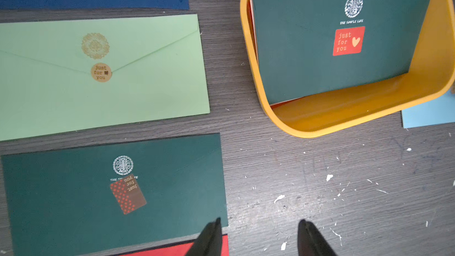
Q1. What's the remaining forward stroke to the dark green paper envelope at (68, 219)?
(1) 2.9 inches (2) 2.0 inches (3) 1.4 inches (4) 0.9 inches
A1. 1

Q2. What's the remaining forward stroke to the light blue envelope at (443, 110)?
(1) 35.9 inches (2) 4.0 inches (3) 17.3 inches (4) 8.3 inches
A2. 4

Q3. In order to align with the light blue envelope at (443, 110), should the arm translate left or right?
(1) left (2) right
A3. 2

Q4. Where does the dark green paper envelope at (68, 219) sit, left or right, with respect to the gripper?
(1) right (2) left
A4. 2

